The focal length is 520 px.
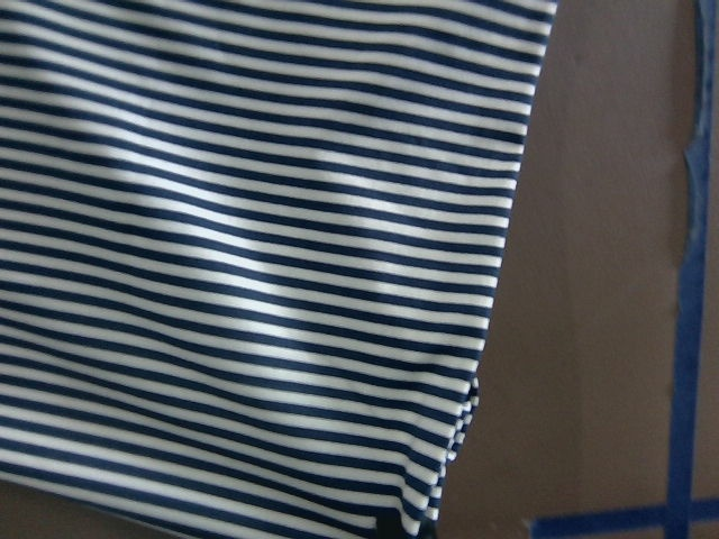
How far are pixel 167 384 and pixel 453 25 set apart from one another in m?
0.164

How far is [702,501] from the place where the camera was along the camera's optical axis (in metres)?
0.215

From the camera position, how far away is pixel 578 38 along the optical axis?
191 millimetres

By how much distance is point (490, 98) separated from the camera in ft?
0.623

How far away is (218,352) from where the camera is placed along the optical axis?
18.4 centimetres

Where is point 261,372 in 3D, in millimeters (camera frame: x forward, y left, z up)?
(185, 35, -37)

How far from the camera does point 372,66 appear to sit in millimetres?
186

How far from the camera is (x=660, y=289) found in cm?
20.4

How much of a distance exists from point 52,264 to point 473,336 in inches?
6.03

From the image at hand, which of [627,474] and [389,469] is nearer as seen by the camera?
[389,469]

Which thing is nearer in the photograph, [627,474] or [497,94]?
[497,94]

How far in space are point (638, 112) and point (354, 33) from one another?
11.1cm

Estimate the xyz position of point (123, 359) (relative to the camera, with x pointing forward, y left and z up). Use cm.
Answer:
(18.6, 8.5, -3.3)

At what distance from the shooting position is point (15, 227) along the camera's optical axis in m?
0.182

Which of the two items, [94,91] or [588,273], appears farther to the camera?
[588,273]

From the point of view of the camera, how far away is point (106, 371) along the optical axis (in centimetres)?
18.6

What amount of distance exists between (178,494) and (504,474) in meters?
0.125

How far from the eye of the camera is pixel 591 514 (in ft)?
0.695

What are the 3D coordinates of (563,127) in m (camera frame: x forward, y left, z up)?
(0.194, -0.075, 0.052)

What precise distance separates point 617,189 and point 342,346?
0.396 feet
